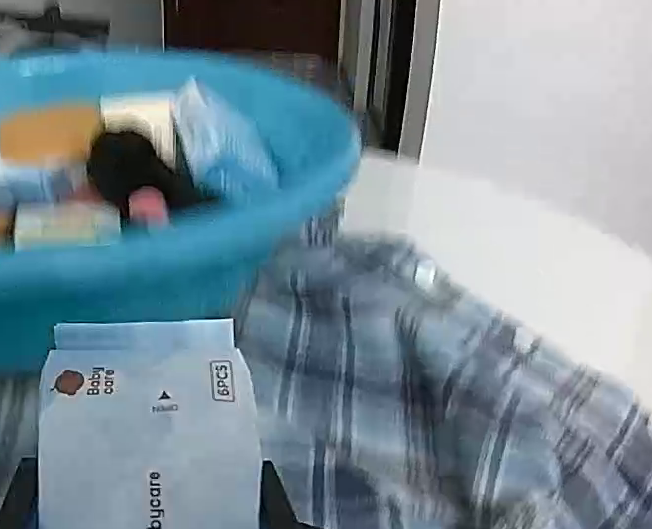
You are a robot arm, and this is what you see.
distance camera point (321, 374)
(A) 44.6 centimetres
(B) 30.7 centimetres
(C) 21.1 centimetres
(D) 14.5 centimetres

(B)

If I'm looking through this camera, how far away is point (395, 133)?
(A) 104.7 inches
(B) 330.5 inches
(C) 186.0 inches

(A)

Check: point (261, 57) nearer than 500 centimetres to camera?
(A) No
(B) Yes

(B)

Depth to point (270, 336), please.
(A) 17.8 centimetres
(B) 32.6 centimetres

(B)

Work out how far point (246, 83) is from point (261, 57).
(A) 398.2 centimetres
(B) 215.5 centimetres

(A)

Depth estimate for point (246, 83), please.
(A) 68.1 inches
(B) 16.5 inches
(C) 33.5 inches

(B)

